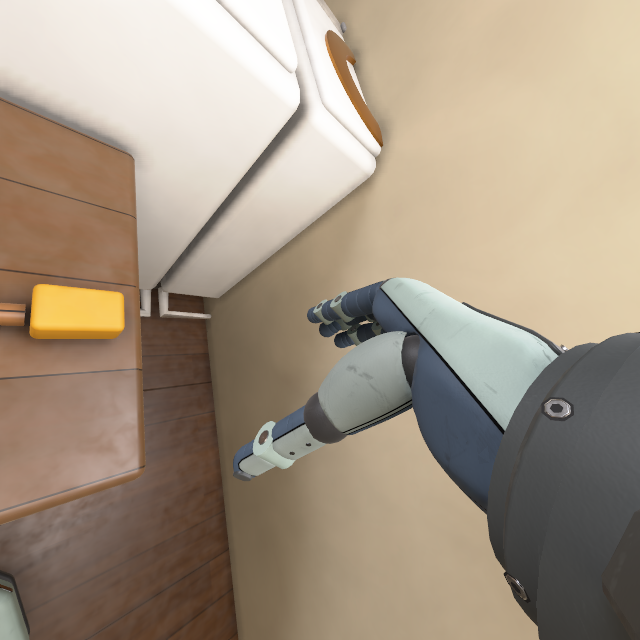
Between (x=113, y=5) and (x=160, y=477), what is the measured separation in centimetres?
127.7

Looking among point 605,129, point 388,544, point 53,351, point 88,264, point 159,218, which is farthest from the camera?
point 159,218

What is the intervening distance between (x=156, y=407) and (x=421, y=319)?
1283 mm

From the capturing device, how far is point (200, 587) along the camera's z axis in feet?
3.281

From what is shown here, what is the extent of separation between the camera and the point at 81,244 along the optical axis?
40.7 cm

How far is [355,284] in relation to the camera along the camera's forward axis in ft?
2.454

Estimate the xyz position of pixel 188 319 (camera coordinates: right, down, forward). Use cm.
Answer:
(-65.4, -0.2, 130.8)

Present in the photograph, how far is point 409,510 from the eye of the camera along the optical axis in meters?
0.612

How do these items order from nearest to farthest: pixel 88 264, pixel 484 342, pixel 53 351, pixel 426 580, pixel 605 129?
pixel 484 342 → pixel 53 351 → pixel 88 264 → pixel 605 129 → pixel 426 580

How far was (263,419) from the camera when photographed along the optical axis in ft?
3.276

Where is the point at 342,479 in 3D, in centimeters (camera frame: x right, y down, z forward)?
(6.3, 45.0, 74.2)

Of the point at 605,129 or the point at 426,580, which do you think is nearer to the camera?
the point at 605,129

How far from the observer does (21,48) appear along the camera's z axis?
1.199 feet

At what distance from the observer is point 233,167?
61.5 centimetres

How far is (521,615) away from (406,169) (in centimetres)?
93.7

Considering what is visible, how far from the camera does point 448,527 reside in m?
0.555

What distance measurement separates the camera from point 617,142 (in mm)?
422

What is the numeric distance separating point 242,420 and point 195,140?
963mm

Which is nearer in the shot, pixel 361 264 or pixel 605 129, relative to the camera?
pixel 605 129

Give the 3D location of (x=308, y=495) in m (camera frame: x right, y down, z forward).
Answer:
(-0.036, 0.550, 0.825)

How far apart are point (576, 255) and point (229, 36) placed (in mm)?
662

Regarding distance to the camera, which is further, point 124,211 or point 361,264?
point 361,264

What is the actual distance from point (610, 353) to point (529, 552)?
3.4cm
